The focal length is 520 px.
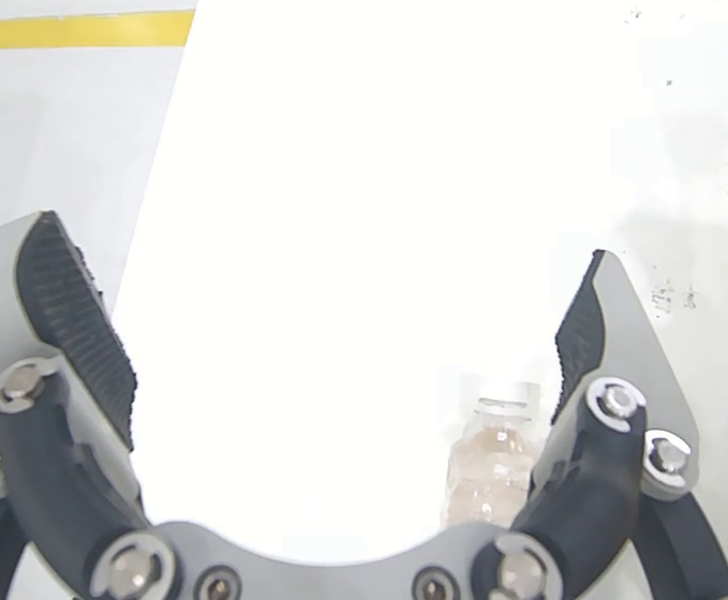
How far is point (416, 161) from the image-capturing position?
0.370m

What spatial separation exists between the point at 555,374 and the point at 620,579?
0.380ft

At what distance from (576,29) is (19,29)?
1683 millimetres

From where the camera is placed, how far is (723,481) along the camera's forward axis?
0.303m

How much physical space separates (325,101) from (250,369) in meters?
0.218

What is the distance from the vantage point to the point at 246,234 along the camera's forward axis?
40.4 centimetres

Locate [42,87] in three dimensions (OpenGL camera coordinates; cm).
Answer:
(-91.1, 59.5, -131.4)

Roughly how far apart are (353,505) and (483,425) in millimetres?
103

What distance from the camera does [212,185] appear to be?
1.366 feet

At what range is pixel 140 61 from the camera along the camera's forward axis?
4.033 ft

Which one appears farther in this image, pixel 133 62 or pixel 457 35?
pixel 133 62

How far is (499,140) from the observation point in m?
0.355

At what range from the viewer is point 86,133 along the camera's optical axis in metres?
1.256

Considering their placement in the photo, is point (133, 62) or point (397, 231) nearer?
point (397, 231)

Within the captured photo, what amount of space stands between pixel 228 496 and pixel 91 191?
111.2cm

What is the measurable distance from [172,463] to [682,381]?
0.355 meters

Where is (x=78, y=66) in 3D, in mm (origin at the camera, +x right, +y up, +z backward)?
(-789, 639, -1287)

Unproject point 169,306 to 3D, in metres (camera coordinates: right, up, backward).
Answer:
(-0.160, -0.006, -0.417)

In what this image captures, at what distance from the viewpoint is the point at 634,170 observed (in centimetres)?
33.0

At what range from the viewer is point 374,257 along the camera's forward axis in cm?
37.2

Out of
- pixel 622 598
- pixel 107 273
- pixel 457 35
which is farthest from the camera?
pixel 107 273

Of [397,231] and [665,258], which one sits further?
[397,231]

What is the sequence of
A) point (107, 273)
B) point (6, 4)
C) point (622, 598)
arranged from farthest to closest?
point (6, 4), point (107, 273), point (622, 598)
